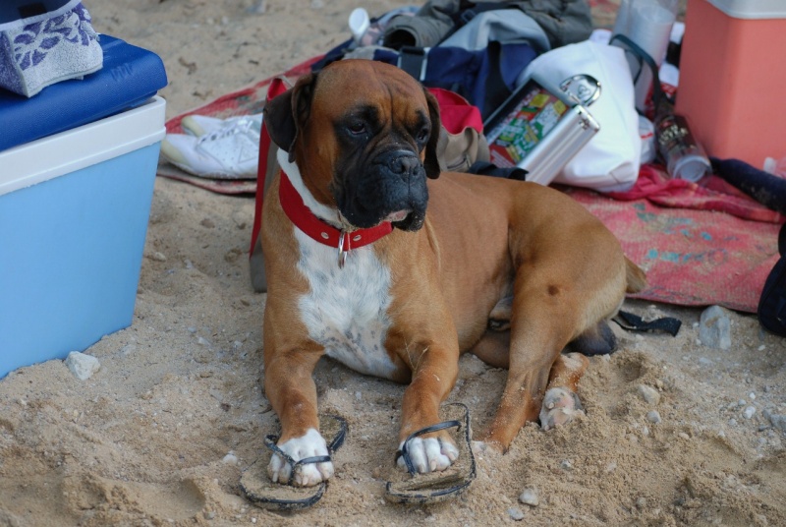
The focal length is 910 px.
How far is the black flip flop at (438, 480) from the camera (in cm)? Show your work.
Edges: (444, 404), (444, 501)
True size ≈ 29.2 cm
Size in the image = 501 - 404 = 97 px
Depth = focal length × true size / size in the image = 910 × 29.2 / 97 = 273.9 cm
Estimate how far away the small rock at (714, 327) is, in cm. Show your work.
Edges: (715, 305), (715, 349)
True size ≈ 19.7 cm
Size in the image = 349 - 305 = 44 px
Depth = focal length × true size / size in the image = 910 × 19.7 / 44 = 407.4 cm
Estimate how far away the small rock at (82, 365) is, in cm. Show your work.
Edges: (70, 352), (91, 377)
True size ≈ 12.4 cm
Size in the image = √((91 - 70)² + (377 - 352)²) = 33 px
Depth = focal length × true size / size in the image = 910 × 12.4 / 33 = 341.9 cm
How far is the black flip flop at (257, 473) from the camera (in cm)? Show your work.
Edges: (323, 413), (286, 511)
True size ≈ 31.4 cm
Size in the image = √((323 - 286)² + (511 - 413)²) = 105 px
Depth = focal length × true size / size in the image = 910 × 31.4 / 105 = 272.1 cm
